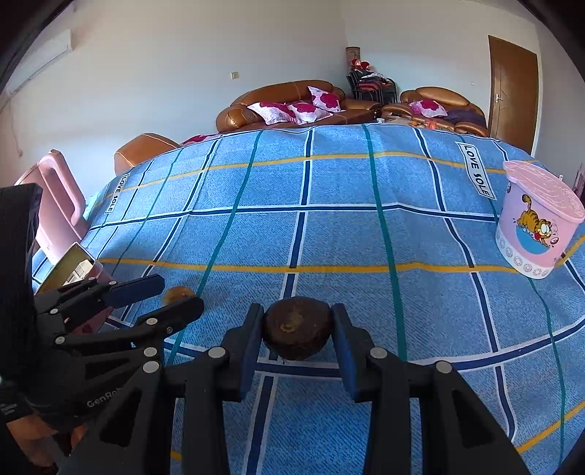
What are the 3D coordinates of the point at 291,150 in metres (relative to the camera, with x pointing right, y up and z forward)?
(-0.005, 0.130, 0.268)

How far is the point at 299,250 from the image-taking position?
0.619ft

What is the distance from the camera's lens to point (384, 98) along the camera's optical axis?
2.735 m

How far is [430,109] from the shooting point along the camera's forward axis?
2.086m

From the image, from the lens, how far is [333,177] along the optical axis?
9.61 inches

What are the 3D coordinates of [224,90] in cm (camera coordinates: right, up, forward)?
(-80.1, 181.9, 196.7)

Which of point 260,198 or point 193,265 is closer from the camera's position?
point 193,265

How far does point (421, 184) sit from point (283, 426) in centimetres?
25.8

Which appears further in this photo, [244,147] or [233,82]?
[233,82]

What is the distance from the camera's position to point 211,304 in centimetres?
16.5

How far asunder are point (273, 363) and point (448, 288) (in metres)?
0.134

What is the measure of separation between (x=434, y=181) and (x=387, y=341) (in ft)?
0.639

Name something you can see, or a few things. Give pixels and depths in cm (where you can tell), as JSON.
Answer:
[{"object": "cloth", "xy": [366, 238], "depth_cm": 18.7}, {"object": "tan fruit", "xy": [177, 291], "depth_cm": 15.2}, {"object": "door", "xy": [512, 92]}, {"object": "larger dark brown round fruit", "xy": [297, 332], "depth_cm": 10.1}, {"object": "cartoon cat", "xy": [536, 225]}, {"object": "pink chair", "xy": [55, 197]}]

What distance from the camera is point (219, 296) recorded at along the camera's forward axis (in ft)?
0.554

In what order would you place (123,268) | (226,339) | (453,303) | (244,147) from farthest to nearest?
(244,147) > (123,268) > (453,303) > (226,339)

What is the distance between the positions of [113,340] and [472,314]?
8.75 inches

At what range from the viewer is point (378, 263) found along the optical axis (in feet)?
0.541

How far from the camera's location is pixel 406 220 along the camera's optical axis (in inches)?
7.61
